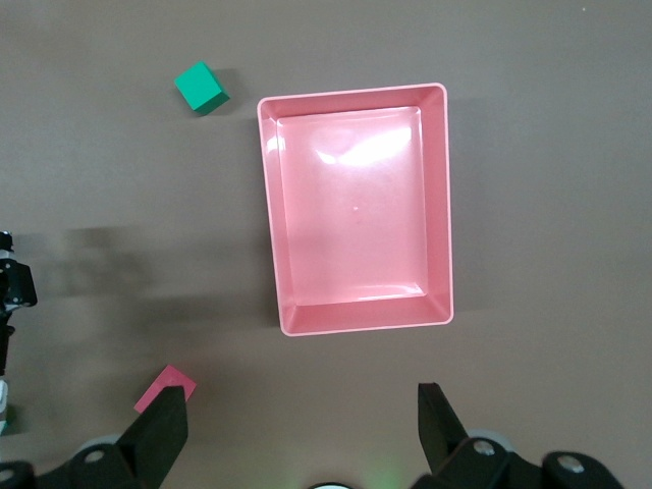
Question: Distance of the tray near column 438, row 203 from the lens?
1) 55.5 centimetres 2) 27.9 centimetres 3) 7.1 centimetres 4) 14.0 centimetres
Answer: 1

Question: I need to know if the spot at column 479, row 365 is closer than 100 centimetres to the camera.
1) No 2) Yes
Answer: 2

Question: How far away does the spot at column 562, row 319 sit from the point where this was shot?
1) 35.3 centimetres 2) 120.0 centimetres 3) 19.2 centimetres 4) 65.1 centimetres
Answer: 4

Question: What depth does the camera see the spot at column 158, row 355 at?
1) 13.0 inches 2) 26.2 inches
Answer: 2

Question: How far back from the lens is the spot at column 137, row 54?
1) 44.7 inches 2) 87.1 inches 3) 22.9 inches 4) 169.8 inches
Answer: 3

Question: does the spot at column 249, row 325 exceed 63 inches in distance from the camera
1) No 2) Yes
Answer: 1

